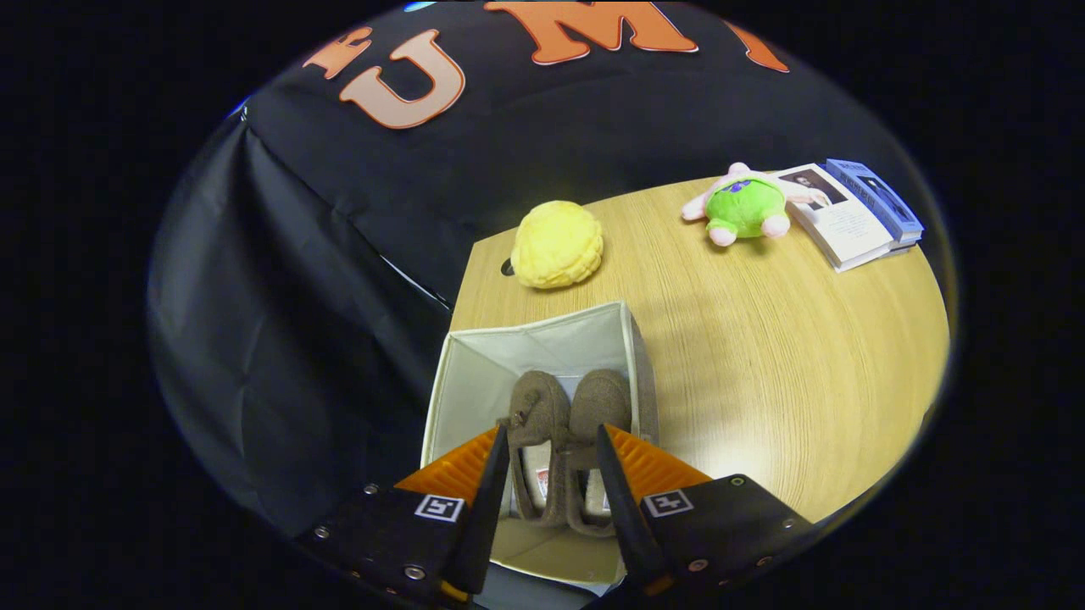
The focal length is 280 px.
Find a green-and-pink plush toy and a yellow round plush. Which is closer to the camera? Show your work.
Green-and-pink plush toy: pixel (743, 202), depth ≈ 28.5 cm
Yellow round plush: pixel (559, 234), depth ≈ 39.0 cm
Comparison: 28.5 < 39.0
Answer: green-and-pink plush toy
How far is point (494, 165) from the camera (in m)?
0.555
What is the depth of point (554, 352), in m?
0.275
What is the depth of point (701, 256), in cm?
38.7
